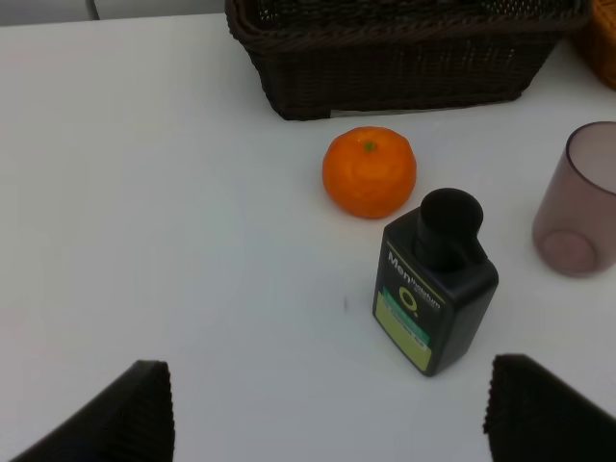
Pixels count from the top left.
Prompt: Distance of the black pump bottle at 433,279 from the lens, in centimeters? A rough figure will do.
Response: It's 32 centimeters away.

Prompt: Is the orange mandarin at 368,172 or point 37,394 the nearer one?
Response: Point 37,394, by the look of it.

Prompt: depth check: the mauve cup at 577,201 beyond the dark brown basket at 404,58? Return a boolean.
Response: false

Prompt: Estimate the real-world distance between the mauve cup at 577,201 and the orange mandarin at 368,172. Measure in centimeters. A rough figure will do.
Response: The distance is about 14 centimeters.

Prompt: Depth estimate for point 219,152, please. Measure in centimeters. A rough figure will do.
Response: Maybe 51 centimeters.

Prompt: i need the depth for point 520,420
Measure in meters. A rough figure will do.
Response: It's roughly 0.11 meters from the lens.

